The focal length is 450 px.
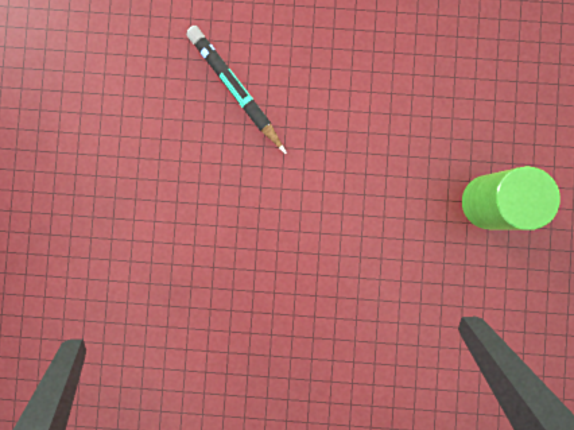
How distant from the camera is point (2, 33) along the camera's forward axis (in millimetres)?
306

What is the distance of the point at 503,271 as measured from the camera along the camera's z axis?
335 millimetres

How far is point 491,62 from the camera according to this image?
33.8 centimetres

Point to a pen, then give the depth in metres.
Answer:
(233, 84), 0.311 metres

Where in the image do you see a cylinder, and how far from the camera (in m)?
[512,200], 0.289 m

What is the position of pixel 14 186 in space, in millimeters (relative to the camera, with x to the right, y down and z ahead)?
(-194, -20, 304)

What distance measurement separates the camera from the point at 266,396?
1.040 feet

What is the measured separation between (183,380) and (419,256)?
187 millimetres

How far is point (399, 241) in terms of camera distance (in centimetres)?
32.9

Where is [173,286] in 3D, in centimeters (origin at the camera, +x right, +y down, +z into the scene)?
(-8.1, 5.0, 31.3)

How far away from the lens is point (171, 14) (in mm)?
318

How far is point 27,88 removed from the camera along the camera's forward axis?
30.7 cm

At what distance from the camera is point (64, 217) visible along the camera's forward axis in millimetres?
307
